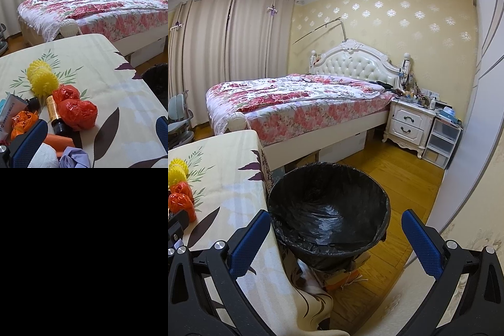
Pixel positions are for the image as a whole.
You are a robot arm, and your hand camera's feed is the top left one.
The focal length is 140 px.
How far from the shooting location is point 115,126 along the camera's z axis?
19.4 centimetres

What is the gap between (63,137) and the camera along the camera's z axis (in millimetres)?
166

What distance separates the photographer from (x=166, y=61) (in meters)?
1.335

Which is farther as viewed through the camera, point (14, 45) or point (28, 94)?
point (14, 45)

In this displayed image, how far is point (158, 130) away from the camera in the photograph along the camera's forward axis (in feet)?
0.325

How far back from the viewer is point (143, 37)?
1063 millimetres

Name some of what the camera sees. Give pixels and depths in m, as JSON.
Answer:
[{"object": "orange wrapper", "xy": [22, 123], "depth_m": 0.170}, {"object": "tube", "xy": [6, 119], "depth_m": 0.179}, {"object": "floral cover", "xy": [99, 12], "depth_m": 0.765}, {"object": "floral tablecloth", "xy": [121, 92], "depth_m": 0.244}, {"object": "brown bottle", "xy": [53, 113], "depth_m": 0.193}]

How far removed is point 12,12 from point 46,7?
5.925 ft

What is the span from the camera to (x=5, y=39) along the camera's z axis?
7.995ft

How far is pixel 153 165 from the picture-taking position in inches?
5.48

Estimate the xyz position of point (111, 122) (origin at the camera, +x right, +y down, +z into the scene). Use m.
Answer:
(0.041, 0.059, 0.198)

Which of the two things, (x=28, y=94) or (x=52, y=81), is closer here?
(x=52, y=81)

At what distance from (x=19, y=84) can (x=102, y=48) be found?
238mm

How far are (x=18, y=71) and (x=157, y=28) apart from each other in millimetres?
1298

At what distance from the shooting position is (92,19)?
71.9 centimetres

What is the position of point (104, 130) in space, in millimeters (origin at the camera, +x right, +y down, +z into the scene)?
(30, 68, 190)

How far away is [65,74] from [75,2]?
1.063 m

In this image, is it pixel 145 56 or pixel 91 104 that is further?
pixel 145 56
